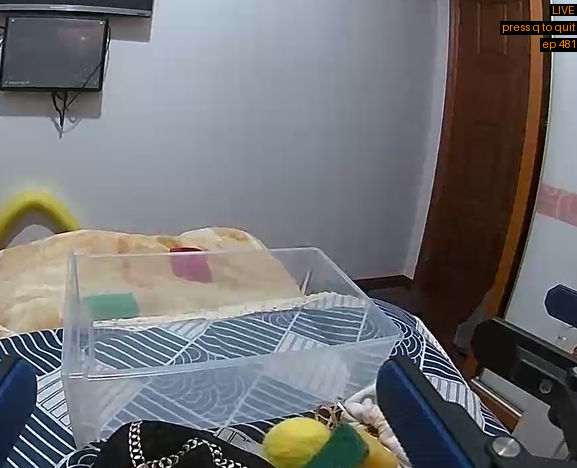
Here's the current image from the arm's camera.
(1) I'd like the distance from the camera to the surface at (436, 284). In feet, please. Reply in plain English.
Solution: Estimated at 7.9 feet.
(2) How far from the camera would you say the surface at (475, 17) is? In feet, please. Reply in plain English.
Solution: The depth is 6.7 feet.
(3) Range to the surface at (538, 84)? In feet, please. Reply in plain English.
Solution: About 3.9 feet.
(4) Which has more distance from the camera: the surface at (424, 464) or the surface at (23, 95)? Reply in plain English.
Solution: The farther one is the surface at (23, 95).
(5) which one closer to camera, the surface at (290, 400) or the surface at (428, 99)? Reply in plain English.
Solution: That would be the surface at (290, 400).
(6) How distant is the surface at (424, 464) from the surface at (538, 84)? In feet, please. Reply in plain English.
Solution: My estimate is 5.0 feet.
